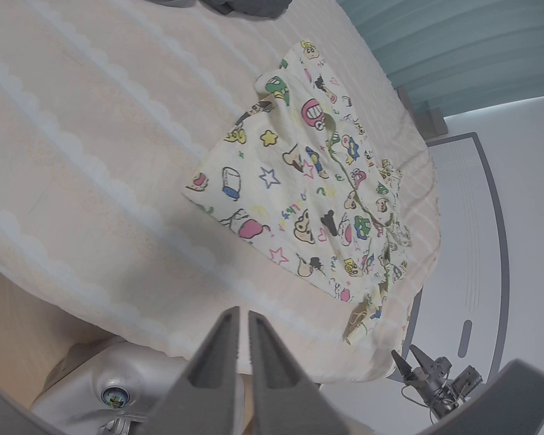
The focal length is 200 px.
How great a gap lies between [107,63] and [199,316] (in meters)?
0.255

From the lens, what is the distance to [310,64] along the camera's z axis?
317mm

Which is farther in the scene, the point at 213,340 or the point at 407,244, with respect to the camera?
the point at 407,244

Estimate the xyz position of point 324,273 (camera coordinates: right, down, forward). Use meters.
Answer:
(0.076, 0.080, 0.278)

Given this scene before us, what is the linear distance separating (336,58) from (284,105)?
16.52 inches

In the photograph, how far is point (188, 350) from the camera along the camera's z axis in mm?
158

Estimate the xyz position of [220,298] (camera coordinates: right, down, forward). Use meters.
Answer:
(-0.048, 0.078, 0.175)

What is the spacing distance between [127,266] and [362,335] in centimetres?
39.3

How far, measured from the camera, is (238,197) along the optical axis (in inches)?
7.42

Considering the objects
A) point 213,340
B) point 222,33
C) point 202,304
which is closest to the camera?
point 213,340

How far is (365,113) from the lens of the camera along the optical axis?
49.3 centimetres

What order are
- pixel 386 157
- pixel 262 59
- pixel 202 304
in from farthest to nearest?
pixel 386 157
pixel 262 59
pixel 202 304

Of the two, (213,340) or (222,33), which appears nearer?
(213,340)

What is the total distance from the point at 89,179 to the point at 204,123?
0.118 meters

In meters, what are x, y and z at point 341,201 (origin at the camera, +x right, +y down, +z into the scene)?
(0.115, -0.027, 0.320)

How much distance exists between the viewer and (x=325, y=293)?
28.5 centimetres

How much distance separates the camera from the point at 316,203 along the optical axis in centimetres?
27.2

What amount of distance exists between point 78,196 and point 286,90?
0.794 feet

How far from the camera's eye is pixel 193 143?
166mm

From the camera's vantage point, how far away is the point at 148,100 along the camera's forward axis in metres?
0.139

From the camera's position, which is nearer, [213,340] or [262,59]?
[213,340]

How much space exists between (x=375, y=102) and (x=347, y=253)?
591 millimetres

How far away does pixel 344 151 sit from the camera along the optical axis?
0.340m
